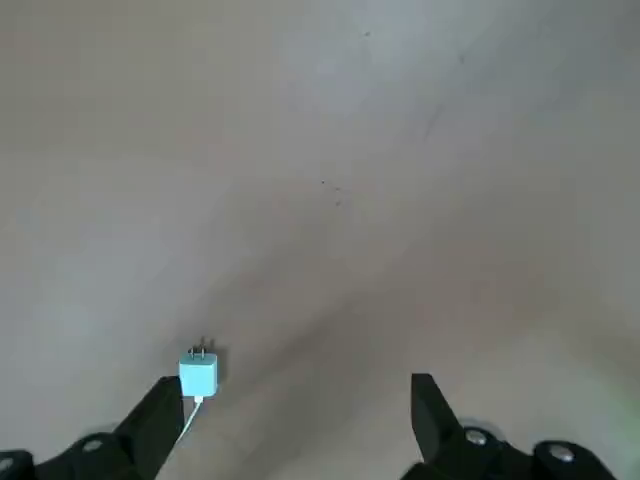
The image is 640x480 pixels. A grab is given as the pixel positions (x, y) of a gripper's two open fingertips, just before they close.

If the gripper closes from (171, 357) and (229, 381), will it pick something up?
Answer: Yes

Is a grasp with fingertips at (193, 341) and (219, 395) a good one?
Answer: Yes

